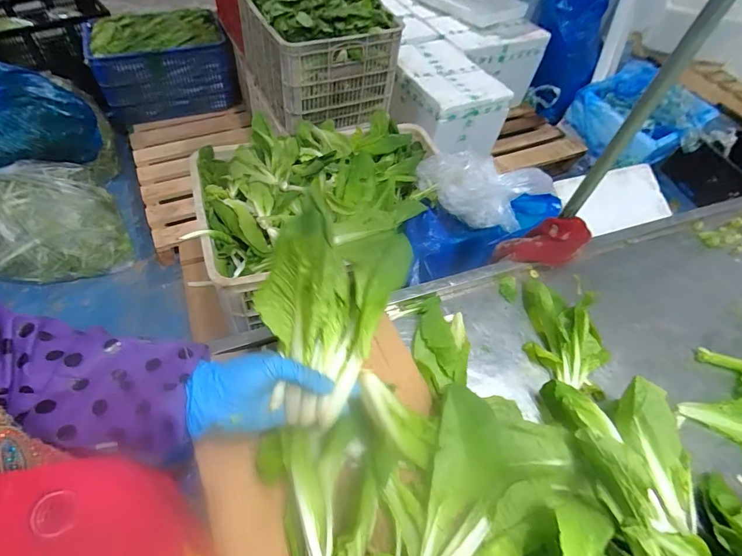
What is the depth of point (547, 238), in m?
0.578
